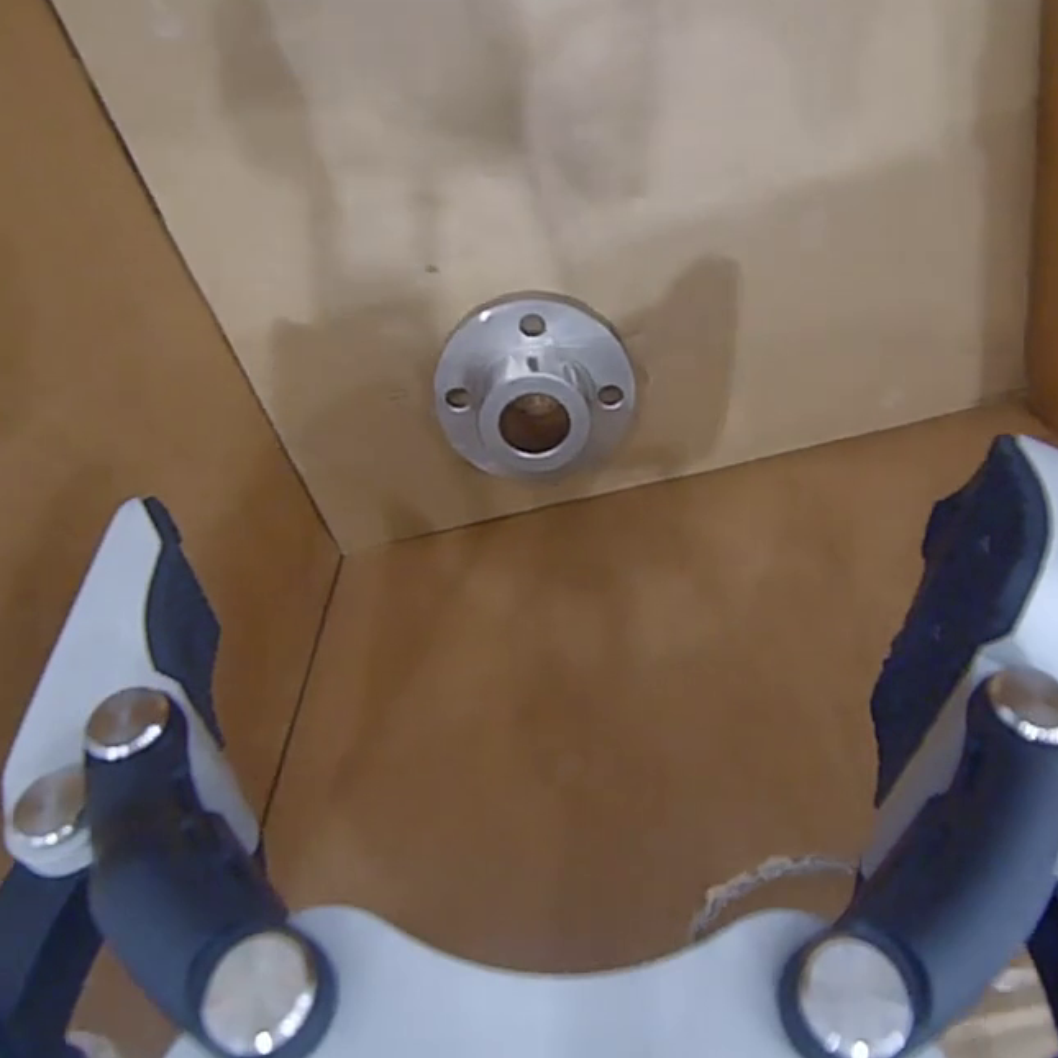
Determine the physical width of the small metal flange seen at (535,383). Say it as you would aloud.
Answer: Two inches.
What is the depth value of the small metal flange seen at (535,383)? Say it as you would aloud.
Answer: Eight inches.
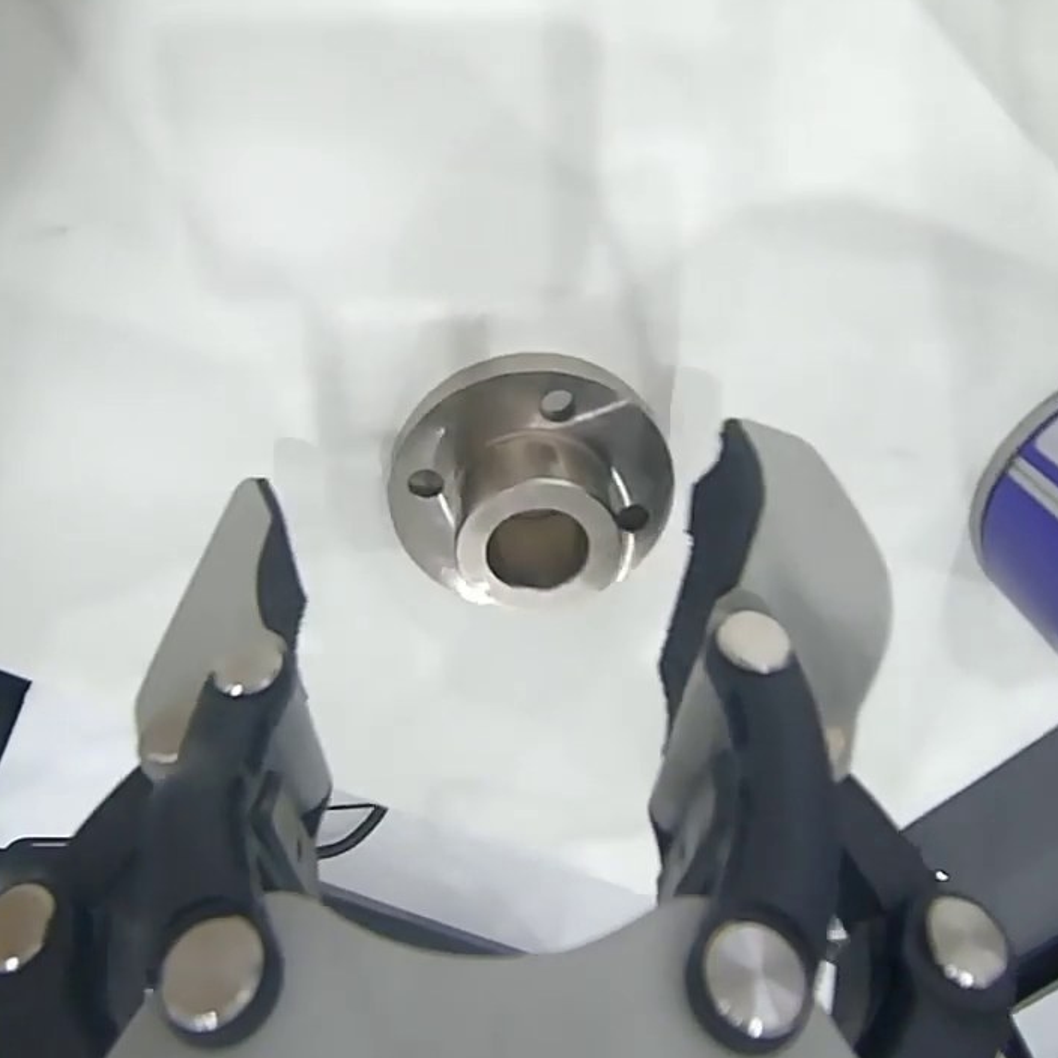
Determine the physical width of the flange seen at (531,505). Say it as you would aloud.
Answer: Two inches.
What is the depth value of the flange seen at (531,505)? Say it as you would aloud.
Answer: Five inches.
